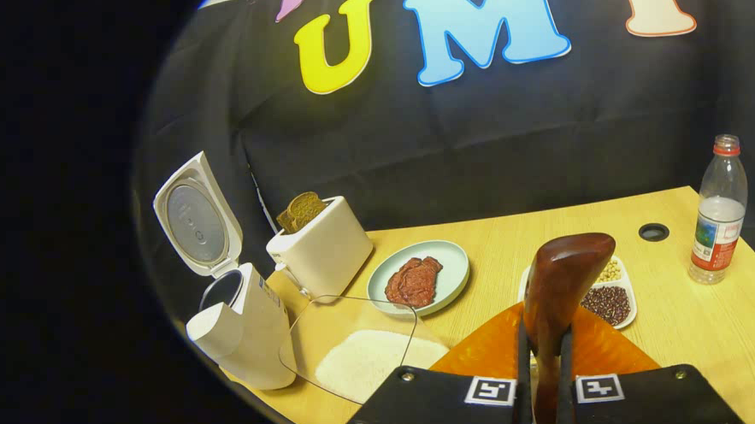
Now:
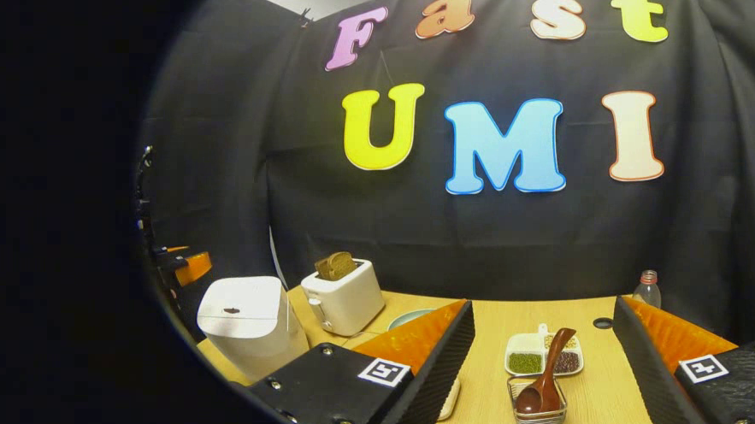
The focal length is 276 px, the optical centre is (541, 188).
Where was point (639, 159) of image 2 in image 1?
[662, 13]
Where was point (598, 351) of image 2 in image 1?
[655, 280]
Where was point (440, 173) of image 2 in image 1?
[409, 68]
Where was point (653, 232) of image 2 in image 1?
[696, 106]
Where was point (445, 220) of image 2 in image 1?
[425, 121]
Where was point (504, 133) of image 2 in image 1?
[479, 5]
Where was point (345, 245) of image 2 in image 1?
[325, 188]
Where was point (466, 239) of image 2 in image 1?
[456, 142]
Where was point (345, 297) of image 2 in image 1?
[311, 249]
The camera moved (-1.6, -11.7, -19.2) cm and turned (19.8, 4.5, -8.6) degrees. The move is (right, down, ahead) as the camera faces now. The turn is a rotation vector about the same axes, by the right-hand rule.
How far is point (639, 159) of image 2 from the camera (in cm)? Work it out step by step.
Match in image 1: (662, 13)
Lens distortion: too large to triangulate
Depth by eye ≈ 78.8 cm
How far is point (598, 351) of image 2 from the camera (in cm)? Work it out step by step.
Match in image 1: (655, 280)
Lens distortion: too large to triangulate
Depth by eye ≈ 48.2 cm
